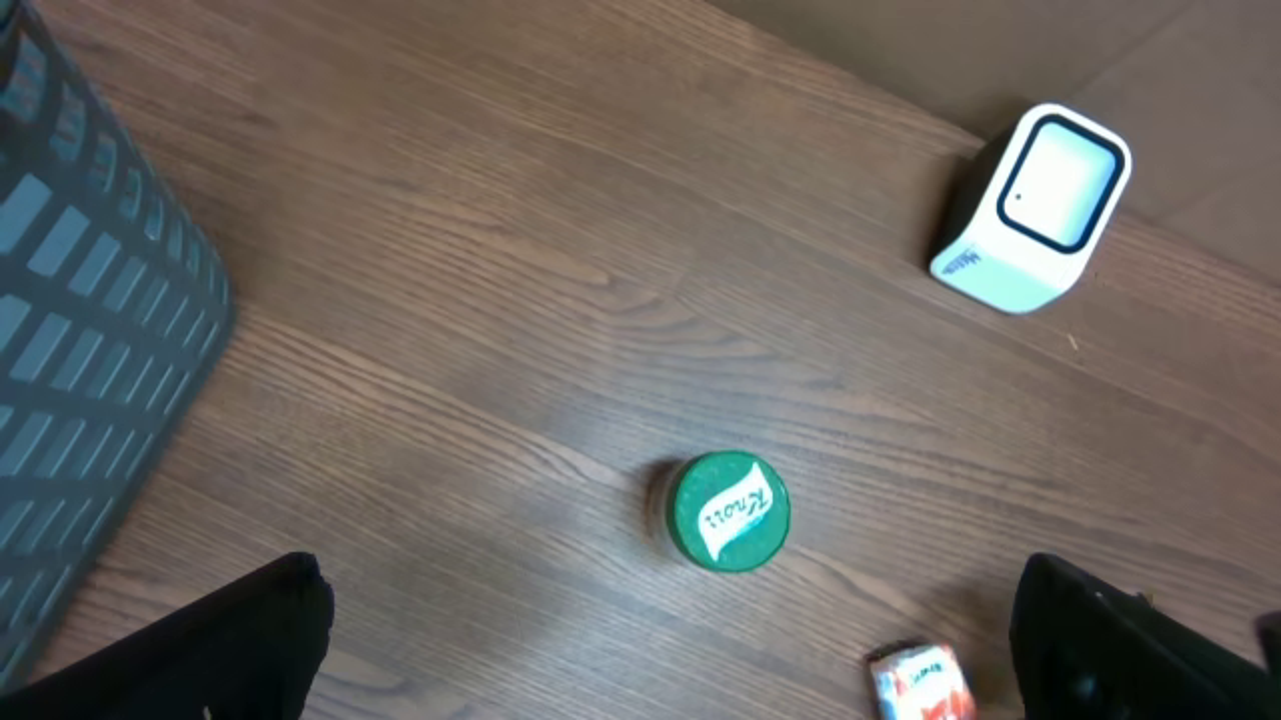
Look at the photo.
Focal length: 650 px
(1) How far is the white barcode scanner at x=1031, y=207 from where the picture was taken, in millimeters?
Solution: 450mm
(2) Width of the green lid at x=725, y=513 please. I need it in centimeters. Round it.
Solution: 7cm
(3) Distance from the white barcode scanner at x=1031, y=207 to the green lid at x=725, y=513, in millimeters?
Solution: 313mm
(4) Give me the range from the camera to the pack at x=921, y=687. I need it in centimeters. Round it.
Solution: 41cm
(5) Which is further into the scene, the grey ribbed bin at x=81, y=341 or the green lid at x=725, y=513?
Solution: the green lid
